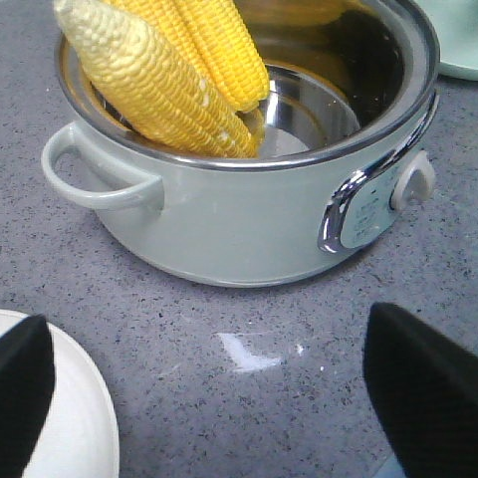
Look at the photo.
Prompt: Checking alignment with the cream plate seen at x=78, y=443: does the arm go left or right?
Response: I'd say left.

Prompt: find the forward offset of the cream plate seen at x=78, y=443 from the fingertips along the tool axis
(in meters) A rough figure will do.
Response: Still 0.11 m.

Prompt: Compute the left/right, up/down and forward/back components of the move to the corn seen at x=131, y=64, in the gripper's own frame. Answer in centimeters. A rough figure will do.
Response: It's 3 cm left, 5 cm up and 13 cm forward.

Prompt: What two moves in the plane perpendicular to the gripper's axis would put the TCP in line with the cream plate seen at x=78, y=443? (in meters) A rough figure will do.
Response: It's 0.07 m left and 0.15 m down.

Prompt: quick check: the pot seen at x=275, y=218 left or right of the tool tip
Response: Right, that's it.

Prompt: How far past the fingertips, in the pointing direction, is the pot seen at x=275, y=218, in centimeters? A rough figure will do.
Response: Around 15 cm to go.

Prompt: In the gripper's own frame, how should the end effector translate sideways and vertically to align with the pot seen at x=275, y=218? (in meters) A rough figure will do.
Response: To line the gripper up with the pot seen at x=275, y=218 in its own frame, it should move 0.04 m right and 0.03 m down.

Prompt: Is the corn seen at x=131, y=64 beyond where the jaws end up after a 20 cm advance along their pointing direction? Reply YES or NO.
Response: NO

